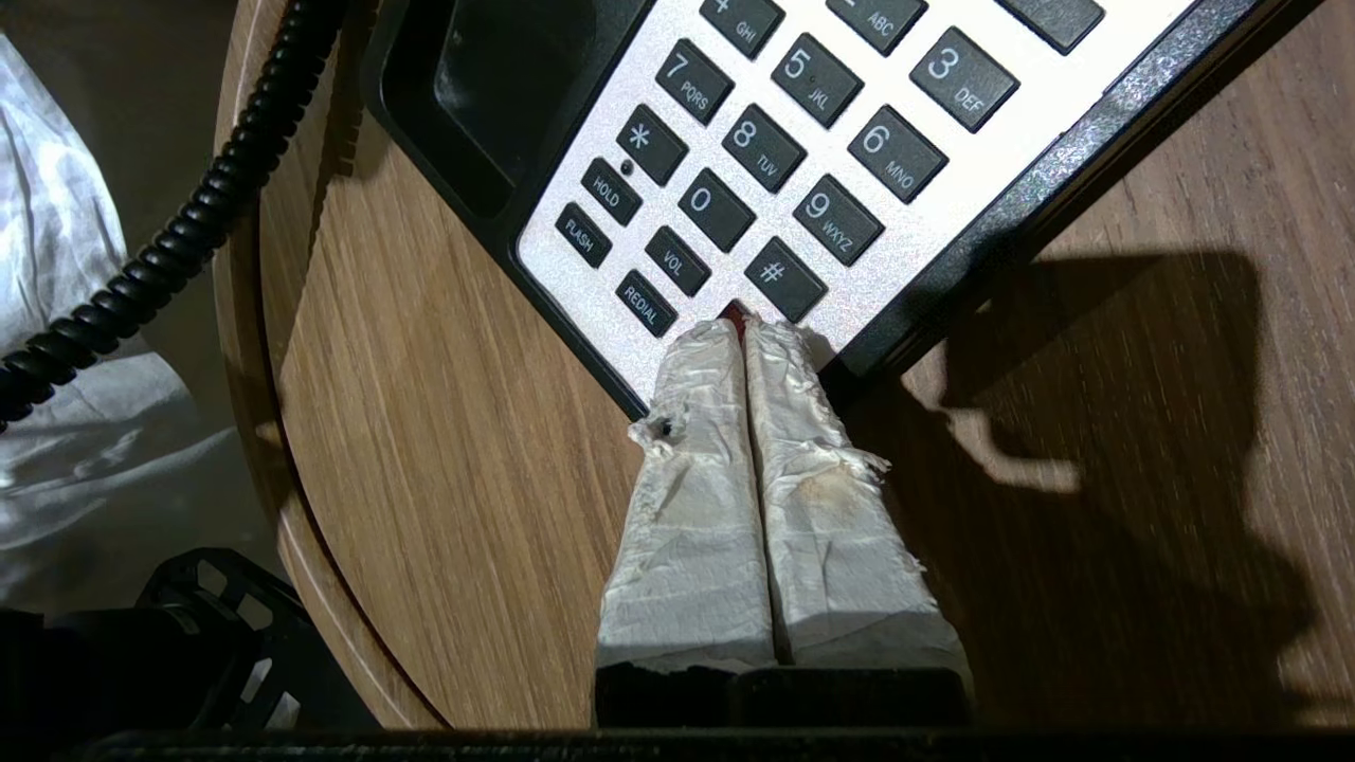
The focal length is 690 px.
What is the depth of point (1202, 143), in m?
0.132
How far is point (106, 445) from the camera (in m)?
0.436
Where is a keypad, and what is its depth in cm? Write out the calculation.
Location: (759, 144)
Edge pixels: (734, 120), (789, 173)
Span in the image = √((789 - 734)² + (173 - 120)²) = 76 px
Physical span ≈ 1.5 cm
Distance = focal length · physical span / span in the image = 690 · 1.5 / 76 = 13.6 cm
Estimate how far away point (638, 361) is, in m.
0.153
